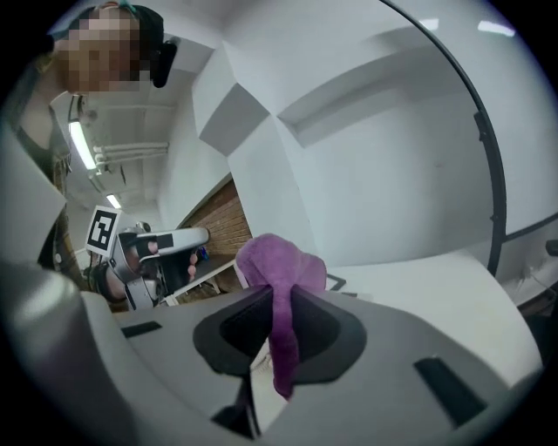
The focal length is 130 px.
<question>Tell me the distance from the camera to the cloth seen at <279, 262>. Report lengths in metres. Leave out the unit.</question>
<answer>0.103</answer>
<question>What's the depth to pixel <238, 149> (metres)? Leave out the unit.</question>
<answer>0.667</answer>
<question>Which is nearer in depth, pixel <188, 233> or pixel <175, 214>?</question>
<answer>pixel <188, 233></answer>
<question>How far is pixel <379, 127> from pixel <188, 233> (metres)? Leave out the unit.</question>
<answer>0.734</answer>
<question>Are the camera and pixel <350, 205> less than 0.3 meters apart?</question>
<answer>no</answer>
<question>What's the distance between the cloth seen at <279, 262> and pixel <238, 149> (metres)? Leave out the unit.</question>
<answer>0.754</answer>
